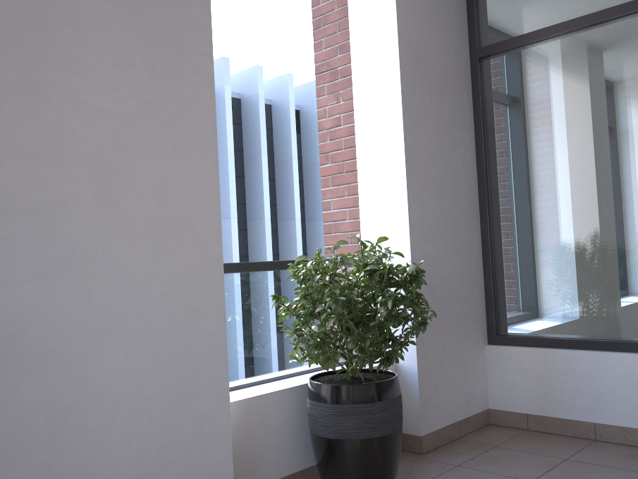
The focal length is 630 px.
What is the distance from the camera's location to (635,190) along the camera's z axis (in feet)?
11.2

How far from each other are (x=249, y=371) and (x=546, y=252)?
194 centimetres

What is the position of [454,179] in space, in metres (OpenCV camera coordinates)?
(0.83, -0.37, 3.86)

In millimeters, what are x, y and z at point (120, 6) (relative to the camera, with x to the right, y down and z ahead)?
(-723, -846, 2271)

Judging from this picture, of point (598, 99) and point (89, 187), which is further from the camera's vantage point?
point (598, 99)

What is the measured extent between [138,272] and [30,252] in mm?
387

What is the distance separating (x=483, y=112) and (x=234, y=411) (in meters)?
2.51

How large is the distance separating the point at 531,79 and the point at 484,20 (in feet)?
1.76

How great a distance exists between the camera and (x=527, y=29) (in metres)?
3.84

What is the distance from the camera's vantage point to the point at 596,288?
3.57 metres

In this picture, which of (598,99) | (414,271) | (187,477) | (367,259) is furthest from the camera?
(598,99)

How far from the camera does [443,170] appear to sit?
148 inches

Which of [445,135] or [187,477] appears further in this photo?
[445,135]

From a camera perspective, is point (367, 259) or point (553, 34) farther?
point (553, 34)

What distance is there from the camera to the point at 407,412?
11.5ft

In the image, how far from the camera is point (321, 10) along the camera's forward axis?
3.93m

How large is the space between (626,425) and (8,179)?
3.25 meters

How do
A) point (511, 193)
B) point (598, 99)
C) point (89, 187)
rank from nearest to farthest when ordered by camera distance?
point (89, 187), point (598, 99), point (511, 193)

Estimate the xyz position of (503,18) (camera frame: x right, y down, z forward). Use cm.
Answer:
(116, -139, 395)

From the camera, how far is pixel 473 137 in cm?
406

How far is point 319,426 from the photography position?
2.76 metres

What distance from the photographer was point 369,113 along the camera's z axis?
3669mm

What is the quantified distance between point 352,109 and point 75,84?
1943 mm
